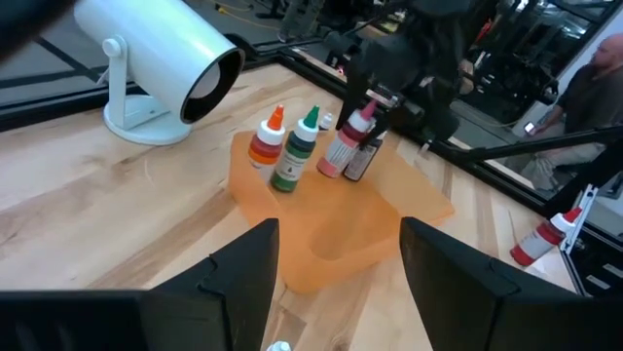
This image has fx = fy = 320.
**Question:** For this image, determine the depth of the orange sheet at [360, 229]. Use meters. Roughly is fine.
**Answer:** approximately 0.42 m

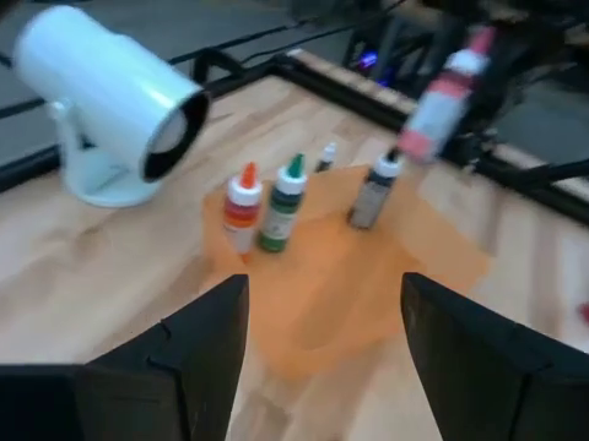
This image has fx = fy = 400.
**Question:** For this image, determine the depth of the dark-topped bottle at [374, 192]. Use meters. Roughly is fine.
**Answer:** approximately 0.47 m

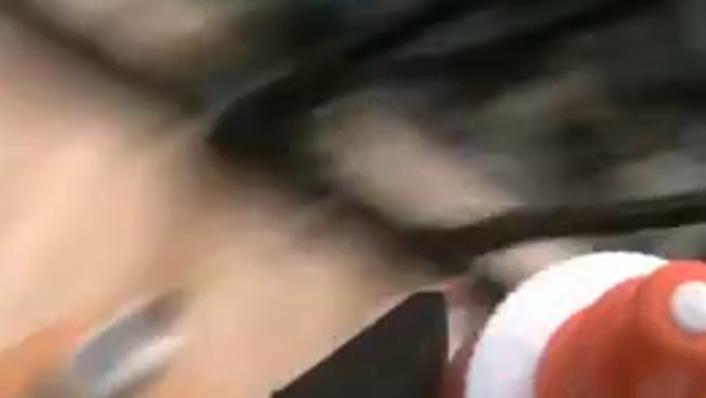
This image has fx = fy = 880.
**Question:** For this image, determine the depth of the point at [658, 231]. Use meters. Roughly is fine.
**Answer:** approximately 0.72 m

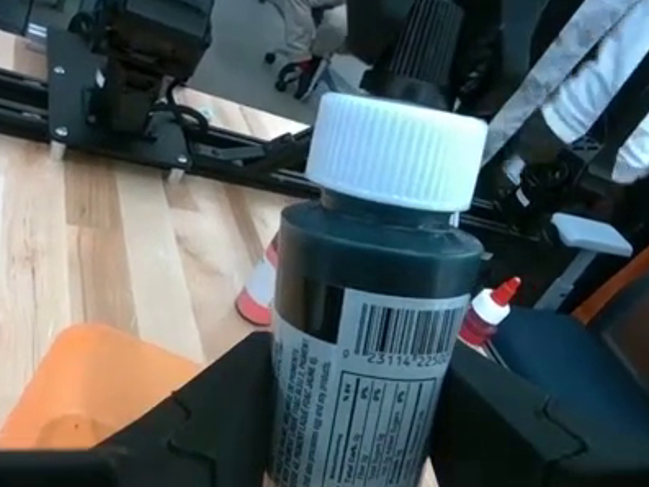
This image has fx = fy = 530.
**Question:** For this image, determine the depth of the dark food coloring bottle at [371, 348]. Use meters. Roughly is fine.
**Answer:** approximately 0.08 m

